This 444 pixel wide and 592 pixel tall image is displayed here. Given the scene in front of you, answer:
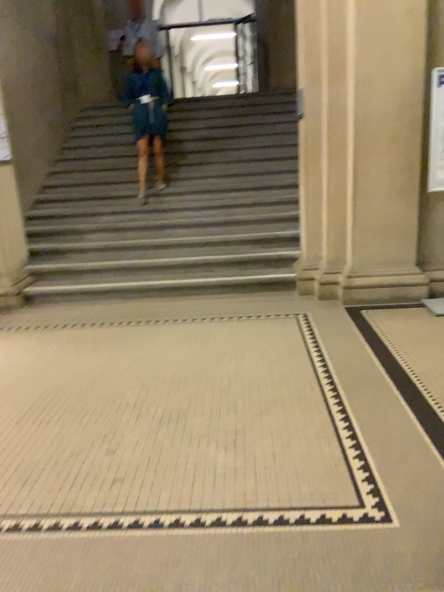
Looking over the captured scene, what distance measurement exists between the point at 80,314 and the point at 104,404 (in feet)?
5.75

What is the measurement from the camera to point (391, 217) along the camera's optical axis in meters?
4.15

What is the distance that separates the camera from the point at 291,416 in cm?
258

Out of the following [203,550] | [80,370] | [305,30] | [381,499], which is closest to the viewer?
[203,550]

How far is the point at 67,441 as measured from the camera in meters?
2.48

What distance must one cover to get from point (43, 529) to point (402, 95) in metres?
3.78

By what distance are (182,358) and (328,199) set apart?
197 centimetres

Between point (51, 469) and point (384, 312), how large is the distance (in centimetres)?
279

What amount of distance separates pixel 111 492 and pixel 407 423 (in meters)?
1.44

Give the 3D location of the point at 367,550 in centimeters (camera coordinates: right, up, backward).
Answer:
(51, -91, -172)

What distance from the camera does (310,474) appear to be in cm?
212

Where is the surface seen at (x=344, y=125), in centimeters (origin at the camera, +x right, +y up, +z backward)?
(102, 136, -409)

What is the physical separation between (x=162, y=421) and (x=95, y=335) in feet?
5.35

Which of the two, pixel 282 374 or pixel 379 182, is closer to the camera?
pixel 282 374

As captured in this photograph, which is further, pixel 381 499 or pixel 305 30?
pixel 305 30

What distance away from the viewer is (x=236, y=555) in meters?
1.73

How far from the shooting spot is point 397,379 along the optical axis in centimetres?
290

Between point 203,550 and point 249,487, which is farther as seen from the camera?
point 249,487

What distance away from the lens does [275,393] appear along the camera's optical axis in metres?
2.84

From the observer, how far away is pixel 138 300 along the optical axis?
4730 mm

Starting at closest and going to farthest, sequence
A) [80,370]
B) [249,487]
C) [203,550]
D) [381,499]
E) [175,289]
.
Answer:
1. [203,550]
2. [381,499]
3. [249,487]
4. [80,370]
5. [175,289]

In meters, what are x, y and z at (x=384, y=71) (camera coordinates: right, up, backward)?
(1.26, 1.69, -3.84)

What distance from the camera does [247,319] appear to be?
13.3ft
